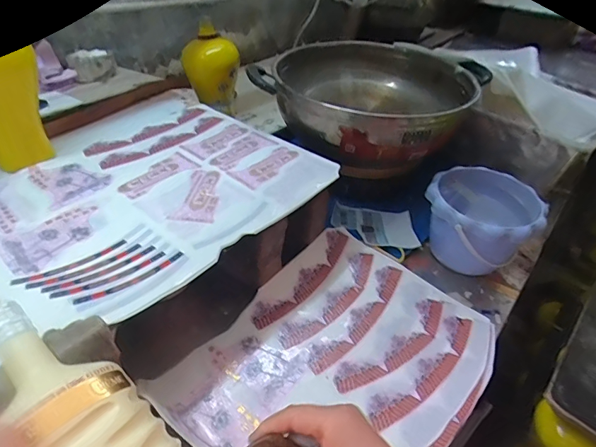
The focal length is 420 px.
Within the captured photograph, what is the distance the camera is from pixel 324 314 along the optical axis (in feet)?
1.829

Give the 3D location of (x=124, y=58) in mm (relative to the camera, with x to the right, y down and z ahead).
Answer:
(-399, -378, 955)

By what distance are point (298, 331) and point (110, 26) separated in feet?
2.547

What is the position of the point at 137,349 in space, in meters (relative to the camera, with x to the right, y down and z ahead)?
(-0.195, 0.152, 0.505)

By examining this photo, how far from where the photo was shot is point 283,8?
1.296 metres

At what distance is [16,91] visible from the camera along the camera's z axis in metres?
0.512

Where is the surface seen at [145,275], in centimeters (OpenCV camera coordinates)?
(-15.2, 5.2, 41.5)

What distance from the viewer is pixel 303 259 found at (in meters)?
0.602

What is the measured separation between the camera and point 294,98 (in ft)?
2.064

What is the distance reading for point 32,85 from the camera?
0.518 m

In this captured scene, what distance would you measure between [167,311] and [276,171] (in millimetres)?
231

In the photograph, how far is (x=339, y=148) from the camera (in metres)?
0.631

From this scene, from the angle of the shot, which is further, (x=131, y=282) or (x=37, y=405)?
(x=131, y=282)

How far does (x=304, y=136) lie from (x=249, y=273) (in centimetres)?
23.9

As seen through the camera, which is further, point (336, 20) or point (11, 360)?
point (336, 20)

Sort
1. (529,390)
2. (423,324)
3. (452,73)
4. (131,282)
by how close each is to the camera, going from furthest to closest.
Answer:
(529,390), (452,73), (423,324), (131,282)

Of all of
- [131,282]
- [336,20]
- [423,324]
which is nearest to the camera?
[131,282]

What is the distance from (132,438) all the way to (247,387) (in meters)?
0.197

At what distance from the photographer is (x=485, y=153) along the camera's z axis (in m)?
0.848

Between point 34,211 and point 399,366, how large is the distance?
469 mm

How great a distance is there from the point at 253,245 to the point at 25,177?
0.311 meters

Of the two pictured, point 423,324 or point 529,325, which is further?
point 529,325

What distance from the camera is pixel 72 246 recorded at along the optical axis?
17.60 inches
